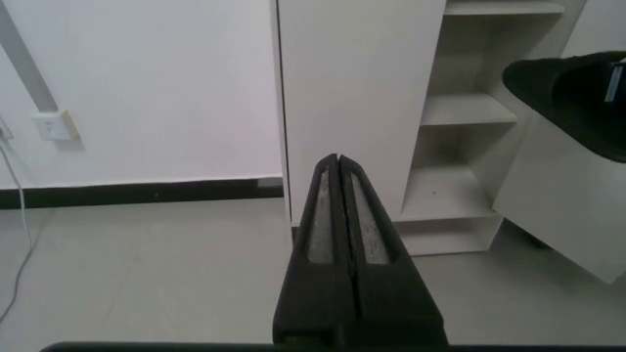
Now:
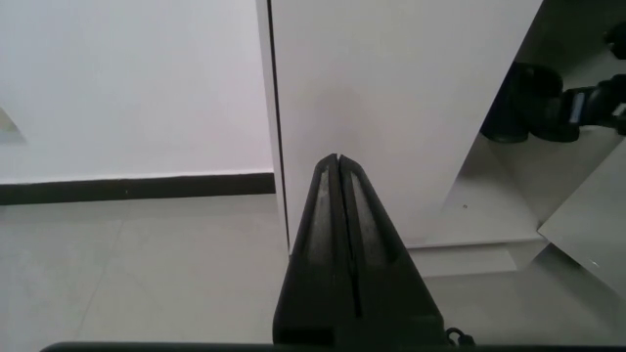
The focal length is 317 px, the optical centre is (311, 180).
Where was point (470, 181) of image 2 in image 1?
[435, 174]
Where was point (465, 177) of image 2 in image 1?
[431, 172]
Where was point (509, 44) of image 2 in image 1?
[428, 55]
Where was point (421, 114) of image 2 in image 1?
[381, 103]
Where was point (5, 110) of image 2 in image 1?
[76, 124]
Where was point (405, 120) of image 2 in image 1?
[371, 107]
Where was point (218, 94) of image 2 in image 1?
[238, 110]
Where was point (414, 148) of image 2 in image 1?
[379, 128]
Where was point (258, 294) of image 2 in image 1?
[268, 269]
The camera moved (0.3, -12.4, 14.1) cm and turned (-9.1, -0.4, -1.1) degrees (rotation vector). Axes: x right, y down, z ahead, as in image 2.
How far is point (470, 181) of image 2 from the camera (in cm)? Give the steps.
In image 1: (435, 174)
Lens distortion: small
Corrected for the turn = (435, 174) rotated by (9.1, 0.4, 1.1) degrees = (440, 125)
Parallax in y = 125 − 181 = -56 px
Pixels from centre = 125 − 180 = -55 px
Depth = (focal length × move down − pixels from centre × move ahead) ÷ parallax = (317 × (-12.4) − (-55) × 14.1) ÷ (-56) = (-3930.8 − (-775.5)) ÷ (-56) = -3155.3 ÷ (-56) = 56.3 cm
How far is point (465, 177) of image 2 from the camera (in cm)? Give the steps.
In image 1: (431, 172)
Lens distortion: small
Corrected for the turn = (431, 172) rotated by (9.1, 0.4, 1.1) degrees = (436, 123)
Parallax in y = 123 − 177 = -54 px
Pixels from centre = 123 − 180 = -57 px
Depth = (focal length × move down − pixels from centre × move ahead) ÷ parallax = (317 × (-12.4) − (-57) × 14.1) ÷ (-54) = (-3930.8 − (-803.7)) ÷ (-54) = -3127.1 ÷ (-54) = 57.9 cm
